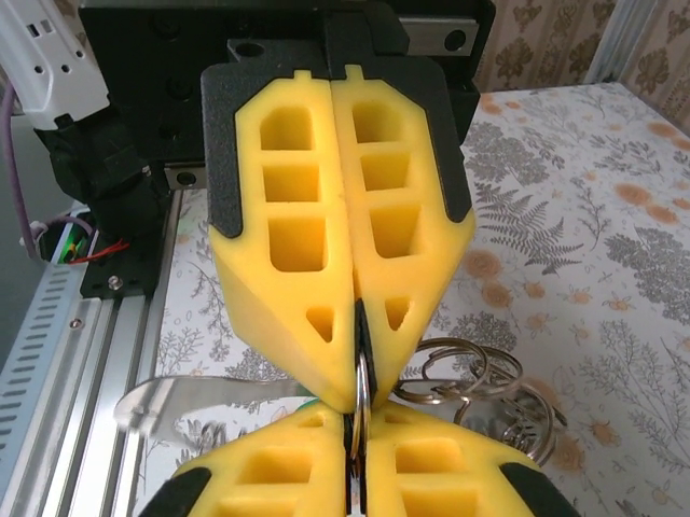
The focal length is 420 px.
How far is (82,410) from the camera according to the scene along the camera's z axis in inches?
13.34

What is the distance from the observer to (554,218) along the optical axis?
0.486 meters

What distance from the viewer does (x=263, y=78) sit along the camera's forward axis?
0.283 feet

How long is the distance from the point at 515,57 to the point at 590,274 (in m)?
0.484

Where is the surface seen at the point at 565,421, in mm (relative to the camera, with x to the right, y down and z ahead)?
(168, 126, 322)

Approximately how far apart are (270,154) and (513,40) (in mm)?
784

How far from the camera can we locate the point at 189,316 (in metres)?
0.398

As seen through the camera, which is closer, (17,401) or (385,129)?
(385,129)

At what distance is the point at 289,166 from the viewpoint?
0.080m

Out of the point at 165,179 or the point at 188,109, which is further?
the point at 165,179

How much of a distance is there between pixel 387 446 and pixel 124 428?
13.11 inches

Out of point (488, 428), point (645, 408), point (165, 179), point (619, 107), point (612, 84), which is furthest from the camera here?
point (612, 84)

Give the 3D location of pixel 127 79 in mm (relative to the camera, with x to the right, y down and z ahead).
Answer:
(-54, -44, 102)

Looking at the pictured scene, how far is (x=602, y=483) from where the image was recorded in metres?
0.298

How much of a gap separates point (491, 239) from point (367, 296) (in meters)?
0.417

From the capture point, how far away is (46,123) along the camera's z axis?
34.1 centimetres

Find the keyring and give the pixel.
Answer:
[361, 379]

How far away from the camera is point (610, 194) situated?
0.513m
